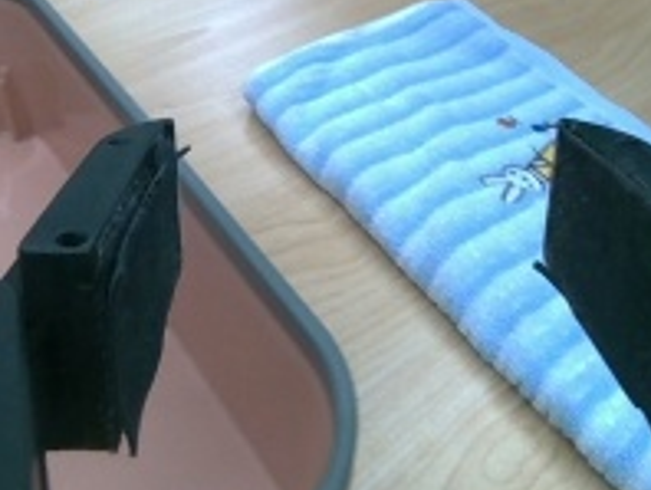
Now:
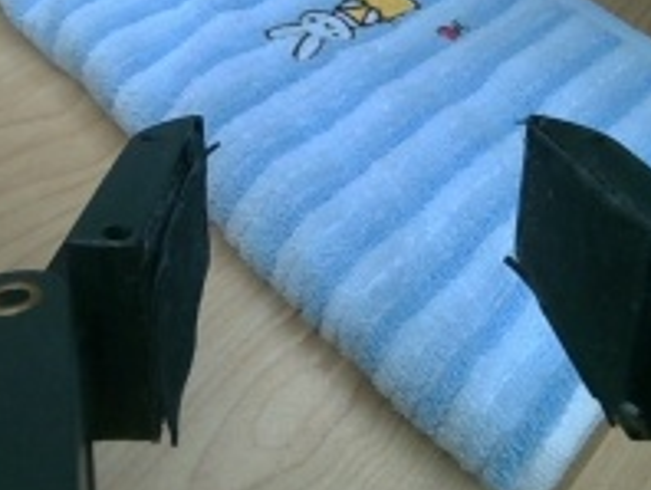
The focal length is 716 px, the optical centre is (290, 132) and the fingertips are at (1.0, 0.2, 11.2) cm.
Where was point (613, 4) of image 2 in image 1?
out of view
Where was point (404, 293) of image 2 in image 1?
[600, 380]
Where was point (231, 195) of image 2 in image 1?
[467, 296]
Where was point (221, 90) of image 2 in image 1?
[455, 220]
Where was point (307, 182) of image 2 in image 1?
[523, 293]
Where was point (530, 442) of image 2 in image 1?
out of view
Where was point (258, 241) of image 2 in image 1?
[487, 332]
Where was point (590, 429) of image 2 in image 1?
out of view
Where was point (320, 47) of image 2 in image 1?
[521, 195]
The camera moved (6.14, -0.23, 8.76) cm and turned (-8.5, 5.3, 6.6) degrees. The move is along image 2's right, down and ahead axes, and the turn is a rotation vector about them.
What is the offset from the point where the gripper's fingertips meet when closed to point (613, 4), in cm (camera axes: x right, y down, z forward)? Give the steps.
Match in image 1: out of view, so can't triangulate
Depth ≈ 26.8 cm
Right of the camera = (x - centre x) × depth / focal length = (613 - 290) × 26.8 / 716 = 12.1 cm
Down from the camera = (y - centre y) × depth / focal length = (4 - 132) × 26.8 / 716 = -4.8 cm
From the fingertips = (right, down, depth) - fingertips = (12.1, -4.8, 26.8) - (1.0, 0.2, 11.2) = (11.1, -5.0, 15.6) cm
Between the fingers? no
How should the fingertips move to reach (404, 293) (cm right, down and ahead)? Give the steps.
Match in image 1: (600, 380)
Lens distortion: small
Without the rotation = (600, 380) rotated by (8.5, -5.3, -6.6) degrees = (534, 229)
Disparity in x = 534 - 404 = 130 px
Pixels from centre = 534 - 290 = 244 px
Depth = (focal length × move right - pixels from centre × move ahead) / disparity = (716 × 6.14 - 244 × 8.76) / 130 = (4396.24 - 2137.44) / 130 = 2258.8 / 130 = 17.4 cm
Right of the camera = (x - centre x) × depth / focal length = (404 - 290) × 17.4 / 716 = 2.8 cm
Down from the camera = (y - centre y) × depth / focal length = (293 - 132) × 17.4 / 716 = 3.9 cm
From the fingertips = (right, down, depth) - fingertips = (2.8, 3.9, 17.4) - (1.0, 0.2, 11.2) = (1.8, 3.7, 6.2) cm
Between the fingers? no
